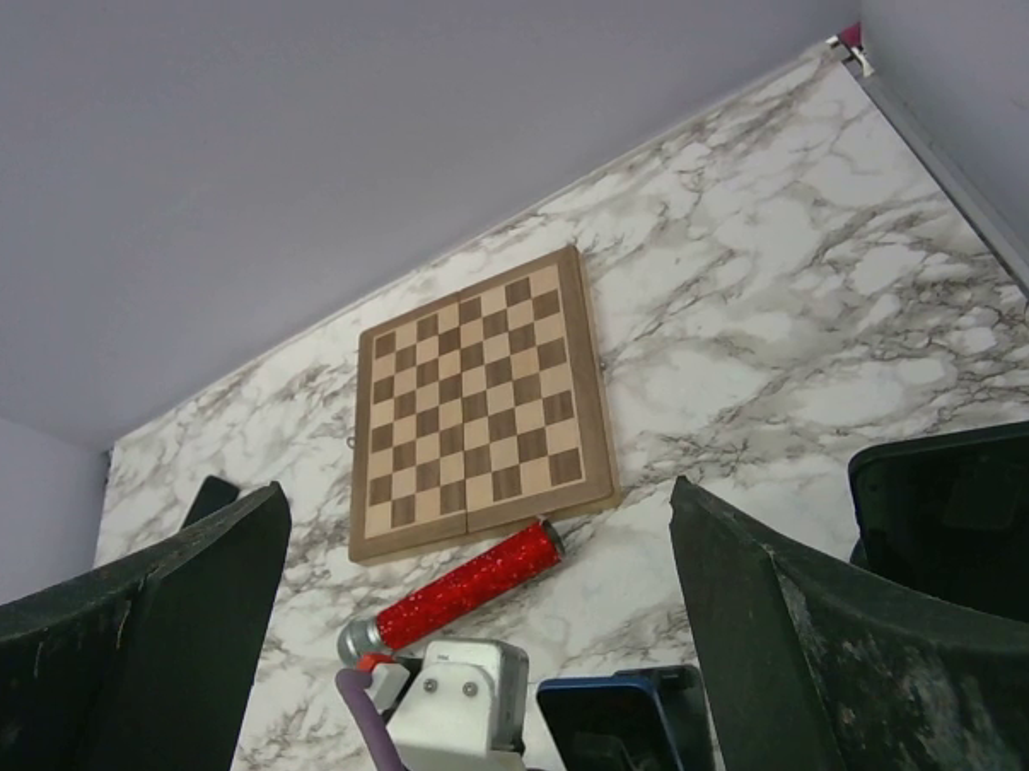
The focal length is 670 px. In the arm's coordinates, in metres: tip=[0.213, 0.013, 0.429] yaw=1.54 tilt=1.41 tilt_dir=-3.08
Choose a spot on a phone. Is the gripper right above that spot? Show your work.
Phone: at (608, 724)
Spot straight below the gripper: (782, 695)
Gap right in the picture ≈ -0.079 m
Gap up in the picture ≈ -0.023 m
Picture right, in the arm's axes = (cos(yaw), sin(yaw)) = (cos(1.54), sin(1.54)) = (0.031, 1.000)
Picture up, in the arm's axes = (-sin(yaw), cos(yaw)) = (-1.000, 0.031)
Move = gap right × picture right + gap up × picture up = -0.079 × (0.031, 1.000) + (-0.023) × (-1.000, 0.031) = (0.021, -0.080) m
Goal = tip + move = (0.213, 0.013) + (0.021, -0.080) = (0.234, -0.067) m
Length of the move = √(0.021² + (-0.080)²) = 0.083 m
Lined up (within 0.02 m)? 0.083 ≥ 0.02, so no
